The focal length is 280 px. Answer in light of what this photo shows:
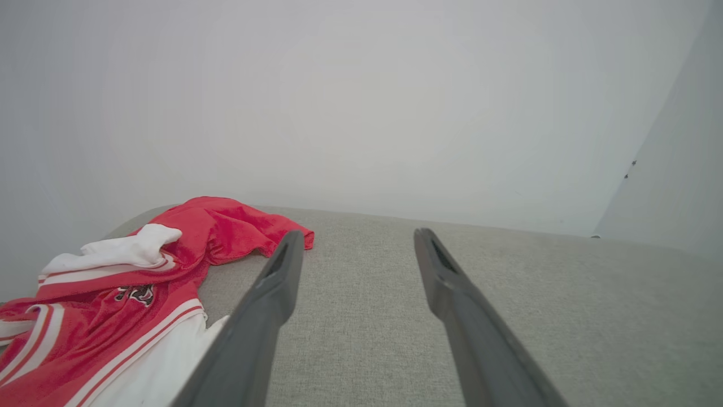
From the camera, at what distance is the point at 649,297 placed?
312mm

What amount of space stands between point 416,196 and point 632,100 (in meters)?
0.507

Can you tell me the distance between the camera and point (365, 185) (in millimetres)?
619

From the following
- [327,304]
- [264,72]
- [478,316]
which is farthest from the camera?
[264,72]

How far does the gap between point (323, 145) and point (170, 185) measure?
344 millimetres

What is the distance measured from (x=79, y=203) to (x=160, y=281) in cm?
56.0

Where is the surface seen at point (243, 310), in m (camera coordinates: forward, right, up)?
(0.068, -0.029, -0.028)

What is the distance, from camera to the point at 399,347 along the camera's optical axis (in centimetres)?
24.1

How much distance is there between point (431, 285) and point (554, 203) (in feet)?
2.455

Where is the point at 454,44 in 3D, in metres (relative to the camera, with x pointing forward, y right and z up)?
(0.505, 0.173, 0.279)

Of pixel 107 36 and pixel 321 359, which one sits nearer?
pixel 321 359

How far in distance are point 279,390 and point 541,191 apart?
68.7cm

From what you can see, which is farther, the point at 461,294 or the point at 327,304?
the point at 327,304

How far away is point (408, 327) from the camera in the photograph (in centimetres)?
25.9

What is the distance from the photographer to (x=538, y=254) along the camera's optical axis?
0.372 metres

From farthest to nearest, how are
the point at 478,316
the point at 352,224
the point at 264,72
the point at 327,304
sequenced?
the point at 264,72
the point at 352,224
the point at 327,304
the point at 478,316

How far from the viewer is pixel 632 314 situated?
286 mm

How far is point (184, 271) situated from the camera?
0.270 metres

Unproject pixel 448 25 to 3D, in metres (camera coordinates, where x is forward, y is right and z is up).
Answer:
(0.491, 0.158, 0.307)

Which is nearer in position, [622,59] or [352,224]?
[352,224]

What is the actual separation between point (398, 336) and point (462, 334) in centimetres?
20.9

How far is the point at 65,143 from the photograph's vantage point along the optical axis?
536 millimetres

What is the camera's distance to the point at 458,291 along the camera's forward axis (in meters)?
0.071
